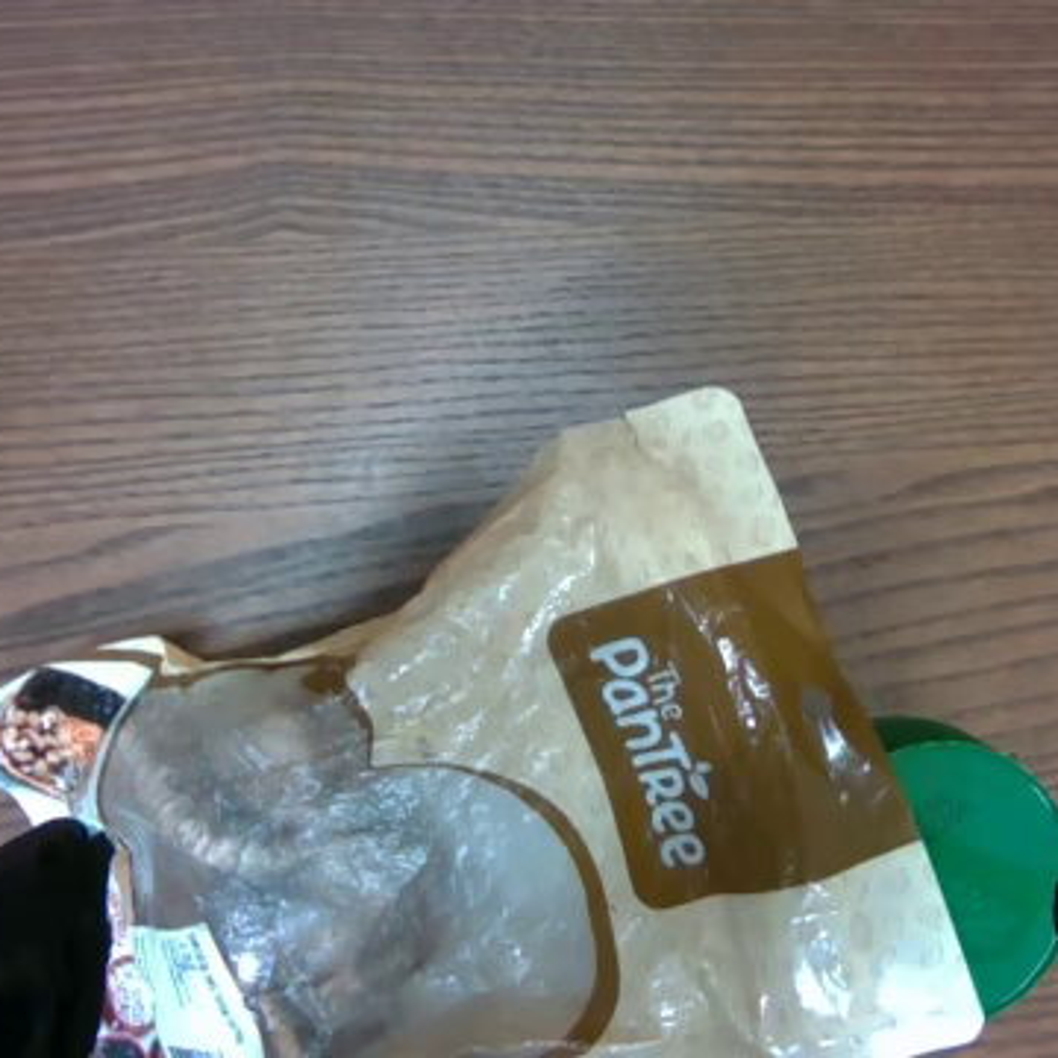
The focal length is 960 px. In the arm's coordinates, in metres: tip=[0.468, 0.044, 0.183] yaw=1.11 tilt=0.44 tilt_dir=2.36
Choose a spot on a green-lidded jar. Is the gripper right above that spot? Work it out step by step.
Green-lidded jar: at (988, 818)
Where the gripper would land: (526, 674)
Error right in the image ≈ 0.101 m
Error up in the image ≈ -0.030 m
Image right, in the arm's axes = (cos(yaw), sin(yaw)) = (cos(1.11), sin(1.11)) = (0.445, 0.896)
Image up, in the arm's axes = (-sin(yaw), cos(yaw)) = (-0.896, 0.445)
Move = error right * image right + error up * image up = 0.101 * (0.445, 0.896) + (-0.030) * (-0.896, 0.445) = (0.072, 0.077) m
Target = tip + move = (0.468, 0.044) + (0.072, 0.077) = (0.540, 0.121) m
Distance to move = sqrt(0.072^2 + 0.077^2) = 0.105 m
Lined up (within 0.02 m)? 0.105 >= 0.02, so no
